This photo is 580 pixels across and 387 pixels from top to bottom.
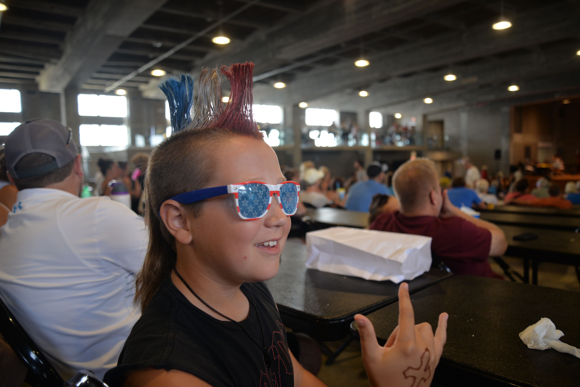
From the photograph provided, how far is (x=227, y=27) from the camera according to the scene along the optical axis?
336 inches

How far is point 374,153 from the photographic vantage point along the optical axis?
18.8 metres

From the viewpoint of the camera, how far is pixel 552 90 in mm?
12859

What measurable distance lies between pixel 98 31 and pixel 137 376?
25.5ft

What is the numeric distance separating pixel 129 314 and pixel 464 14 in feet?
29.6

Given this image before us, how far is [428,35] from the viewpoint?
947 cm

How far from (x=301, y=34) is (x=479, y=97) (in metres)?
10.2

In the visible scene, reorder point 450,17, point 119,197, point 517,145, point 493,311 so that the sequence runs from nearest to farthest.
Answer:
1. point 493,311
2. point 119,197
3. point 450,17
4. point 517,145

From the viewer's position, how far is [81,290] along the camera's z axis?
1259mm

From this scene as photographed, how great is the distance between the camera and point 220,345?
0.76 meters

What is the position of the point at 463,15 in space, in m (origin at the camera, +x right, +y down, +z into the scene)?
(3.74, -3.83, 8.11)

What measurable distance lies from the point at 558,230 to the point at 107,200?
11.5 feet

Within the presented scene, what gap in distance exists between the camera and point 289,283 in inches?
65.9

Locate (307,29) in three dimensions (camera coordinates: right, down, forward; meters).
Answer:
(0.35, -3.23, 7.41)

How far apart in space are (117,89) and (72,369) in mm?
13586

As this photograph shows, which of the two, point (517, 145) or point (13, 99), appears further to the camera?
point (517, 145)

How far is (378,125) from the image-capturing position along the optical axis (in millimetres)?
21094

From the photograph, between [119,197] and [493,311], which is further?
[119,197]

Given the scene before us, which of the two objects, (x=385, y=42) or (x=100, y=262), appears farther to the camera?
(x=385, y=42)

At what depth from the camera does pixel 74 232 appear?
1261 millimetres

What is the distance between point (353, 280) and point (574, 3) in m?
7.97

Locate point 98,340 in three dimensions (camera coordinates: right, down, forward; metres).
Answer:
(-0.64, 0.49, 1.26)

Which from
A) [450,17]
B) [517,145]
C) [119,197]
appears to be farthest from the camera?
[517,145]
